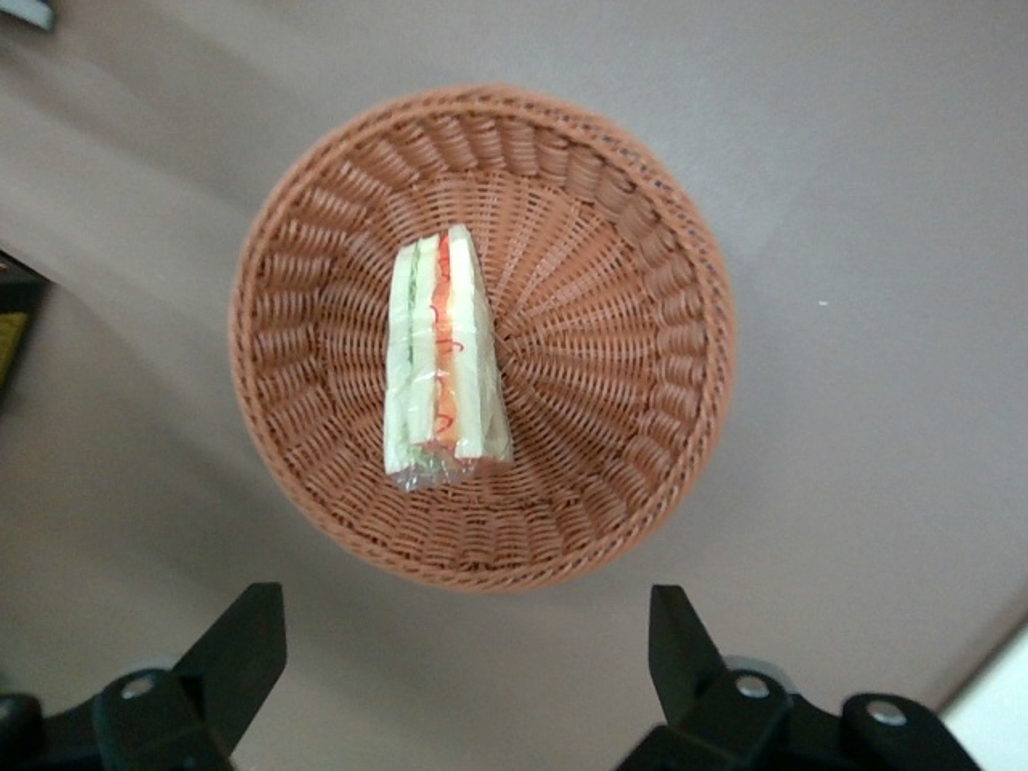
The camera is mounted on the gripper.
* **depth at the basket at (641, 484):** 15.0 in
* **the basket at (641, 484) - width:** 11.4 in
